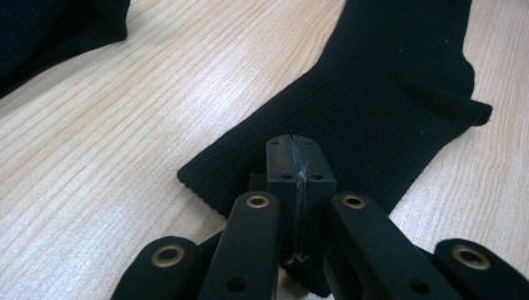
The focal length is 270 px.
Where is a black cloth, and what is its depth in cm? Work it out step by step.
Pixel: (379, 103)
Edge pixels: (306, 72), (413, 179)
Size in pixels = √((413 − 306)² + (179 − 72)²) = 151 px
Real size ≈ 7.5 cm
Distance = focal length × real size ÷ size in pixels = 270 × 7.5 ÷ 151 = 13.4 cm
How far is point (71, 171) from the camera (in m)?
0.111
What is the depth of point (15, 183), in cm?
10.7
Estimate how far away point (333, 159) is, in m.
0.106
